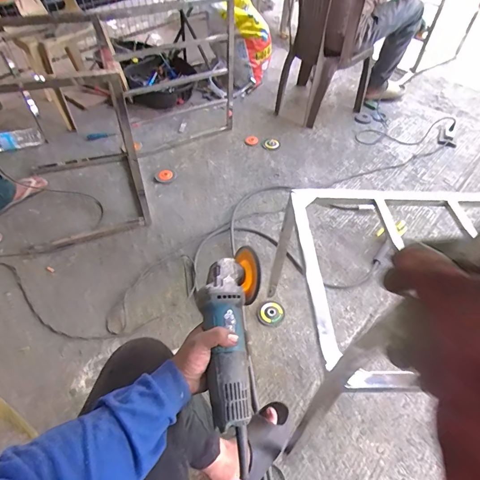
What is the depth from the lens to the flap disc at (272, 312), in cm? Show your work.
Opposite edges: (256, 313), (285, 313)
Physical size across the line of sight ≈ 9.8 cm
Size in pixels = 285 - 256 = 29 px
Focal length ≈ 340 px
Distance from the camera = focal length × physical size / size in pixels = 340 × 9.8 / 29 = 114.9 cm
